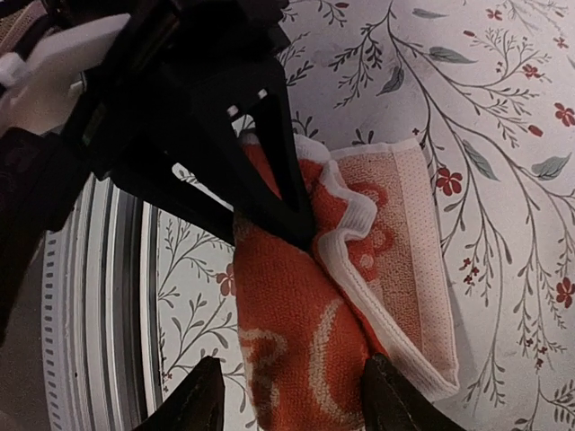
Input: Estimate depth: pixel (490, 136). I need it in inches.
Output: The camera is 6 inches from pixel (490, 136).
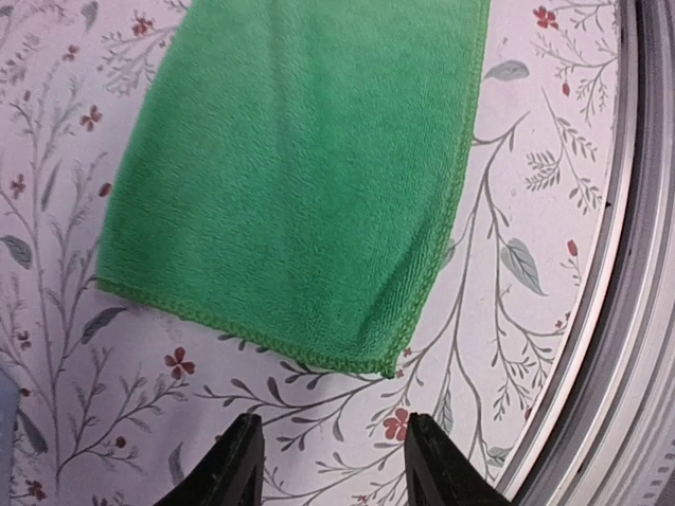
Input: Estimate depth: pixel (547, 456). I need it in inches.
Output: The camera is 6 inches from pixel (547, 456).
